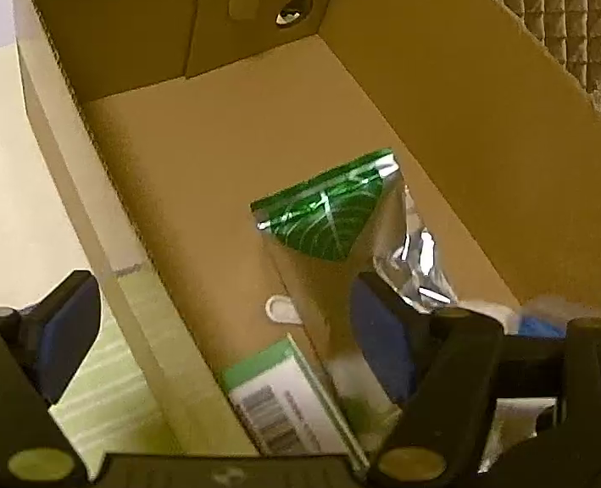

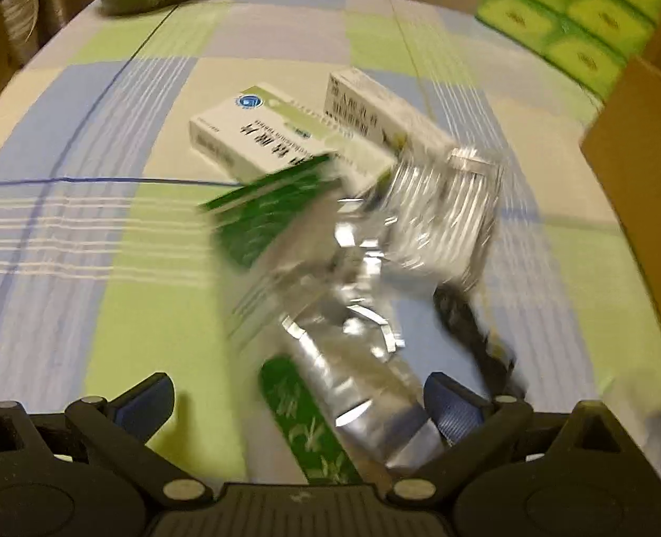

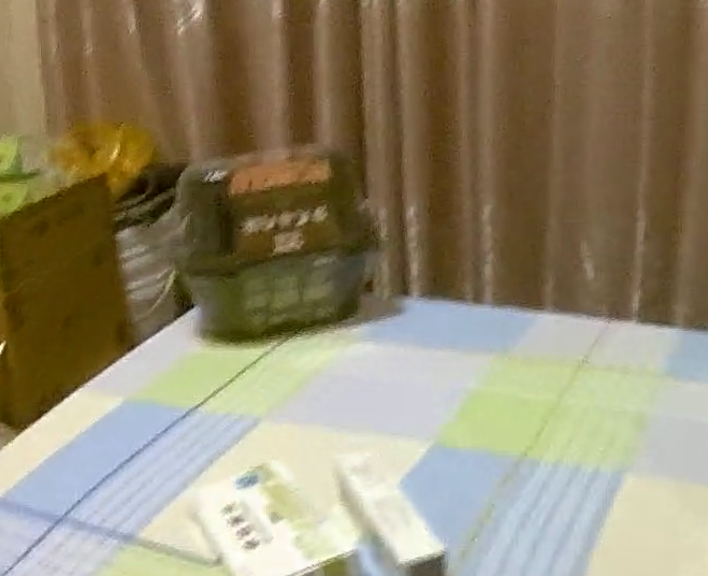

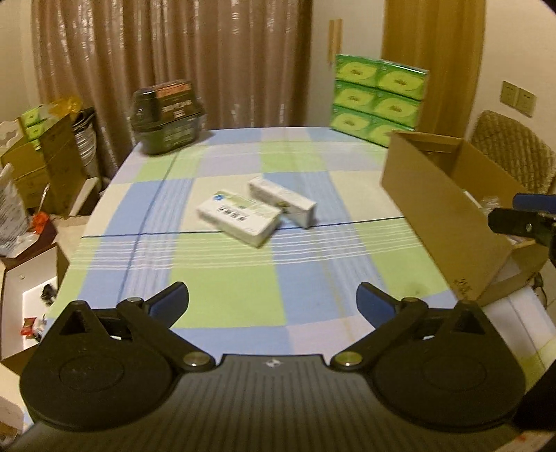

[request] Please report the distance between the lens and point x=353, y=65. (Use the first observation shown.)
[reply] 402 mm
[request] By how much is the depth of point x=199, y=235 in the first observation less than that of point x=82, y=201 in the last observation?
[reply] 675 mm
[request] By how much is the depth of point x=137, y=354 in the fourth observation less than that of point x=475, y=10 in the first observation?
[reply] 240 mm
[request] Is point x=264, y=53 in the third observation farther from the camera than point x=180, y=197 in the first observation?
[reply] yes
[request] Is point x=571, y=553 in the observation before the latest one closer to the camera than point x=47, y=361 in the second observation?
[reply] no
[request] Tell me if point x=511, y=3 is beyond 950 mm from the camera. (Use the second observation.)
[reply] no
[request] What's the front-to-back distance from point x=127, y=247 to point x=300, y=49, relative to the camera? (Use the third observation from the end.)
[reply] 146 mm
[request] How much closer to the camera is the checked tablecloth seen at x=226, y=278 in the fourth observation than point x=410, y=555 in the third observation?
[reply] 71 mm
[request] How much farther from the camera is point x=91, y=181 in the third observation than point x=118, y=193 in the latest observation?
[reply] 1022 mm
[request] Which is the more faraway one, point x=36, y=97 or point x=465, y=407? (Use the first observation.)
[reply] point x=36, y=97
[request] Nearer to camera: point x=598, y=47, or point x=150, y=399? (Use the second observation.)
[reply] point x=150, y=399
